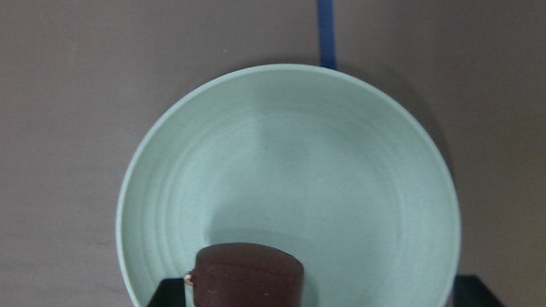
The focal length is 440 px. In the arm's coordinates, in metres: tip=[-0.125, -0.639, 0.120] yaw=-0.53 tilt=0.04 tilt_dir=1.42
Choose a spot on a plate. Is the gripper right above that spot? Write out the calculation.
Plate: pixel (295, 158)
Spot straight below the gripper: (304, 207)
Offset right in the picture ≈ -0.006 m
Offset up in the picture ≈ 0.030 m
Picture right, in the arm's axes = (cos(yaw), sin(yaw)) = (cos(-0.53), sin(-0.53)) = (0.863, -0.506)
Picture up, in the arm's axes = (-sin(yaw), cos(yaw)) = (0.506, 0.863)
Move = offset right × picture right + offset up × picture up = -0.006 × (0.863, -0.506) + 0.030 × (0.506, 0.863) = (0.010, 0.029) m
Goal = tip + move = (-0.125, -0.639) + (0.010, 0.029) = (-0.115, -0.610) m
Distance to move = √(0.010² + 0.029²) = 0.031 m
Lined up (within 0.02 m)? 0.031 ≥ 0.02, so no
